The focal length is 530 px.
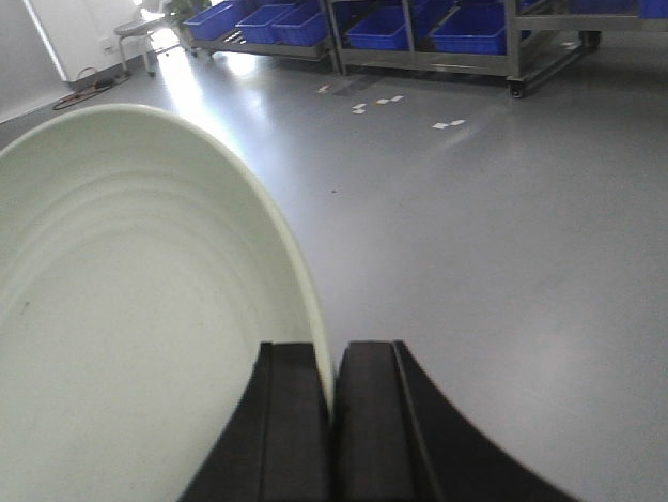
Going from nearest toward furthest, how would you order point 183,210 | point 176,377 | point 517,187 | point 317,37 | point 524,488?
1. point 524,488
2. point 176,377
3. point 183,210
4. point 517,187
5. point 317,37

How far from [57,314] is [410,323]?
1398 millimetres

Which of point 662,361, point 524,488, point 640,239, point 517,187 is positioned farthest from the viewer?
point 517,187

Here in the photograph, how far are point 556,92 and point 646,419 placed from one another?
6.011 feet

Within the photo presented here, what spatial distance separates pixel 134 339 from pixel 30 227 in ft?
0.197

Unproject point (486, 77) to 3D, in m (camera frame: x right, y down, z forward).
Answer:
(0.832, -0.948, 2.897)

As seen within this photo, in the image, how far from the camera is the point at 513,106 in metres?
2.525

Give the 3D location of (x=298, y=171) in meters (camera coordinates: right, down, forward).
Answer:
(-0.172, -0.380, 2.533)

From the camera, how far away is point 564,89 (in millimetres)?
2538

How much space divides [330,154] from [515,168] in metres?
0.908

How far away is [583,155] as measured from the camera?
2.023 m

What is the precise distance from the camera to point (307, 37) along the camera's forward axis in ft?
11.159

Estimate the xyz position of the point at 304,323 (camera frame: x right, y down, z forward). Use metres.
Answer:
(-0.008, 0.018, 0.134)

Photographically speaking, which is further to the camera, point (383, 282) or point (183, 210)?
point (383, 282)

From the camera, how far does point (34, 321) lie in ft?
0.649

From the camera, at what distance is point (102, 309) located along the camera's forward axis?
191 millimetres

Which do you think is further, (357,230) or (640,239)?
(357,230)

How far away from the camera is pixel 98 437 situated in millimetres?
179

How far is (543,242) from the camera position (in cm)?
167.3

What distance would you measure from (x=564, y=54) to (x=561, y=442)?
225.8cm

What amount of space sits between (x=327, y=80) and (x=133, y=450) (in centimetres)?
353.5

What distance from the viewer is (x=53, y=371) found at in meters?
0.193

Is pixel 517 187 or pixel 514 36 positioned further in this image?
pixel 514 36
